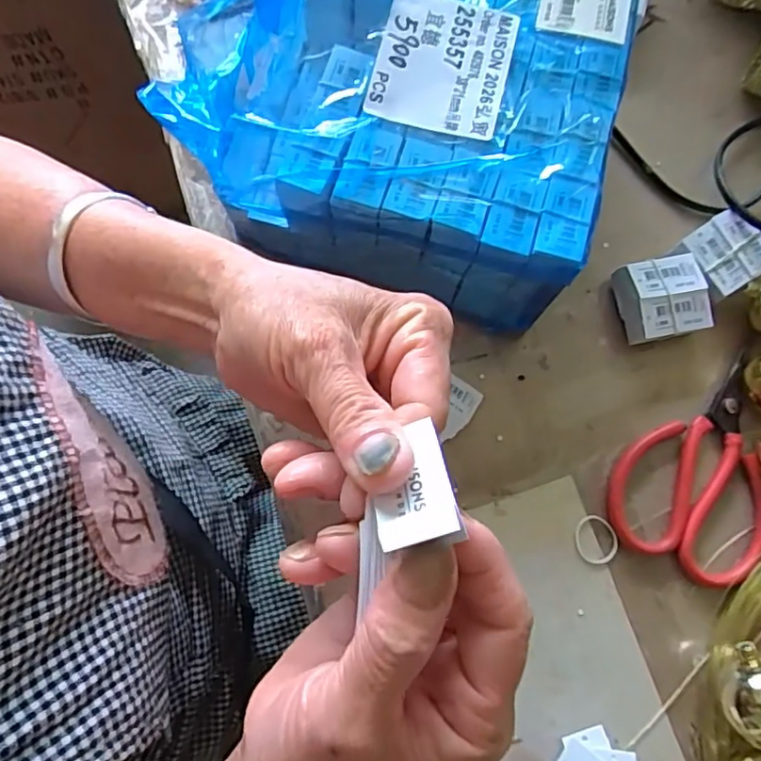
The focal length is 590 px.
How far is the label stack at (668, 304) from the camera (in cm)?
31.9
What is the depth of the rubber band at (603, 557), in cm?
29.8
